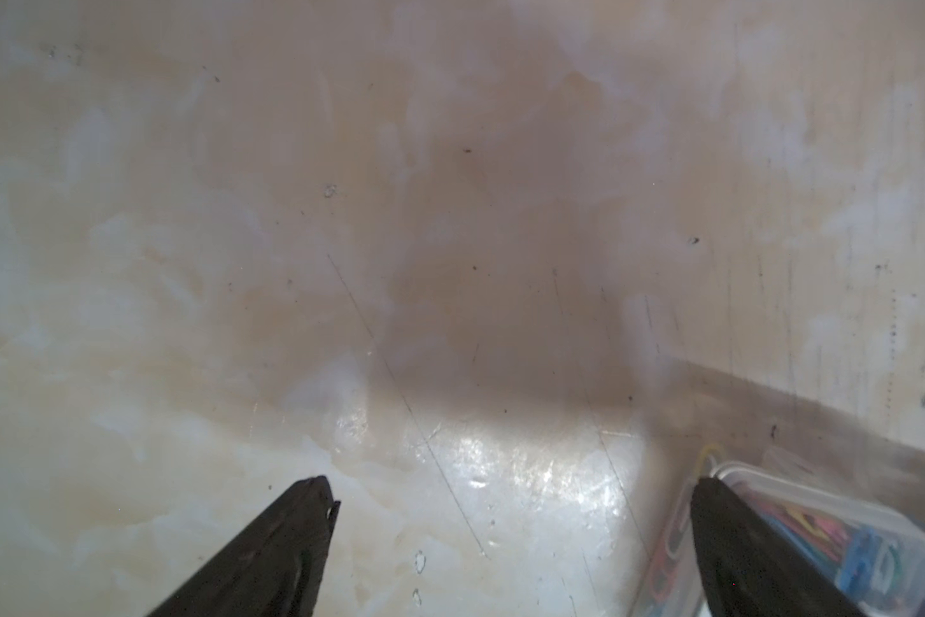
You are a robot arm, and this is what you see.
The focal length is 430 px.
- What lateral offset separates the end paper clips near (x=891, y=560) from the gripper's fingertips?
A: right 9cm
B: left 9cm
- A
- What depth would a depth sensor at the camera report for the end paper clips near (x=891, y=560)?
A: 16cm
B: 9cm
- B
